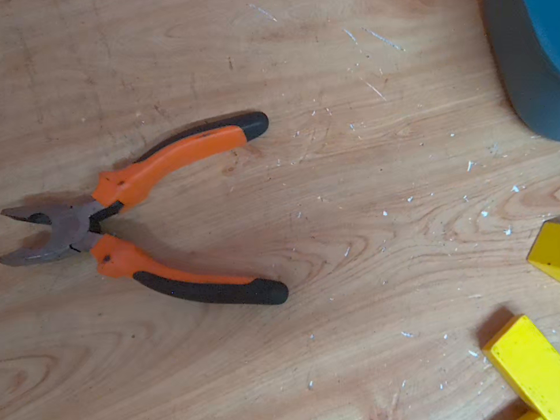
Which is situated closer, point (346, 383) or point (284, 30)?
point (346, 383)

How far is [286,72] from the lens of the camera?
27.6cm

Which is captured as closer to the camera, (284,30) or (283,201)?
(283,201)

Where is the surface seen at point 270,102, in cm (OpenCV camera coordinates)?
(-0.3, -6.7, 27.1)

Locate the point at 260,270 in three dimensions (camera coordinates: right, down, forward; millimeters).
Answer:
(-10, 34, 237)

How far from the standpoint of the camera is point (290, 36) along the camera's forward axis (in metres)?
0.284

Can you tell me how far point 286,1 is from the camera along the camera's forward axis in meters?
0.294

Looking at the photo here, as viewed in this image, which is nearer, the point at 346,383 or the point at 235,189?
the point at 346,383

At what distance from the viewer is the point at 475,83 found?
25.2 centimetres

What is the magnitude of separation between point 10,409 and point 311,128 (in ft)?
0.738

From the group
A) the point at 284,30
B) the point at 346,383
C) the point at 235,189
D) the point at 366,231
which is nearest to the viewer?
the point at 346,383

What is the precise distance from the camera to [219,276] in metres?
0.223

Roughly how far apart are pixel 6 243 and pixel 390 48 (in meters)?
0.267

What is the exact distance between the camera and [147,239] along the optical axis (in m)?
0.254

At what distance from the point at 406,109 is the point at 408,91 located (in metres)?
0.014

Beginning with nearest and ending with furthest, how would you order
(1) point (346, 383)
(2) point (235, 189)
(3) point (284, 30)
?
(1) point (346, 383)
(2) point (235, 189)
(3) point (284, 30)

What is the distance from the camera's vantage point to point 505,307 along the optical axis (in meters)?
0.206

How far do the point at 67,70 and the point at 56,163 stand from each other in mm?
63

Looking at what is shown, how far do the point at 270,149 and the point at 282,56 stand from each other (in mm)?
66

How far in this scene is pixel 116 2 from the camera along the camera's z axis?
1.024ft

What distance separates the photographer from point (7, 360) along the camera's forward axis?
24.5 cm

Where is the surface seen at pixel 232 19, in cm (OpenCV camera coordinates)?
(-2.9, -12.4, 29.5)

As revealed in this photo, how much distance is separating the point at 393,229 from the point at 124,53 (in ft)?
0.699
